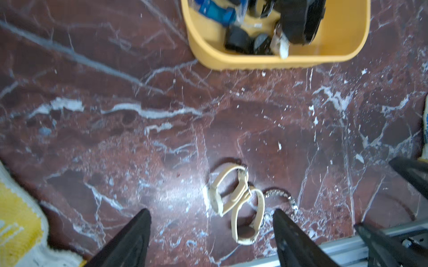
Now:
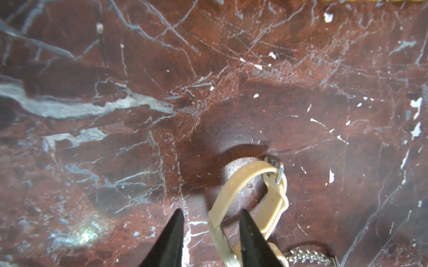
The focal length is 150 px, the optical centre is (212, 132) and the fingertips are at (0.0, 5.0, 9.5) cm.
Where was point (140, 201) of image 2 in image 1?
[185, 160]
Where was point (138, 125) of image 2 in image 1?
[187, 121]
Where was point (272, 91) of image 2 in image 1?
[244, 104]
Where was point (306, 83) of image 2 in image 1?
[259, 100]
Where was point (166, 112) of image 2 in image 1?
[199, 115]
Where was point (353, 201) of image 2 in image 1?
[294, 160]
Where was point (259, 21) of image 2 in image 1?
[236, 76]
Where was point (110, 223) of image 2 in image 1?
[169, 174]
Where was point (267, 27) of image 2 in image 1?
[239, 79]
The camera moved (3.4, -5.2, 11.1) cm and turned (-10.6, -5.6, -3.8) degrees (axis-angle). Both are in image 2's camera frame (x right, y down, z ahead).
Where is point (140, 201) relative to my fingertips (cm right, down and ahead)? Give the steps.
In image 1: (185, 160)
Lens distortion: small
Corrected for the turn = (185, 160) rotated by (10.6, 5.6, 3.8) degrees = (199, 130)
Disparity in y = 130 - 201 = -71 px
Pixels from centre = 130 - 132 = -2 px
Depth = (focal length · move down - pixels from centre · move ahead) / disparity = (150 · (-5.2) - (-2) · 11.1) / (-71) = (-780 - (-22.2)) / (-71) = -757.8 / (-71) = 10.7 cm
Right of the camera ≈ -5.2 cm
Down from the camera ≈ 4.6 cm
Offset = (right, down, depth) - fingertips = (-5.2, 4.6, 10.7) - (0.0, 5.0, 9.5) = (-5.2, -0.4, 1.2) cm
Between the fingers? no
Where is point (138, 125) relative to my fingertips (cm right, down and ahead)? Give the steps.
In image 1: (187, 121)
Lens distortion: small
Corrected for the turn = (187, 121) rotated by (10.6, 5.6, 3.8) degrees = (203, 91)
Disparity in x = 203 - 138 = 65 px
Pixels from centre = 203 - 212 = -9 px
Depth = (focal length · move right - pixels from centre · move ahead) / disparity = (150 · 3.4 - (-9) · 11.1) / 65 = (510 - (-99.9)) / 65 = 609.9 / 65 = 9.4 cm
Right of the camera = (x - centre x) · depth / focal length = (138 - 212) · 9.4 / 150 = -4.6 cm
Down from the camera = (y - centre y) · depth / focal length = (125 - 132) · 9.4 / 150 = -0.4 cm
Offset = (right, down, depth) - fingertips = (-4.6, -0.4, 9.4) - (0.0, 5.0, 9.5) = (-4.6, -5.4, -0.1) cm
Between the fingers? no
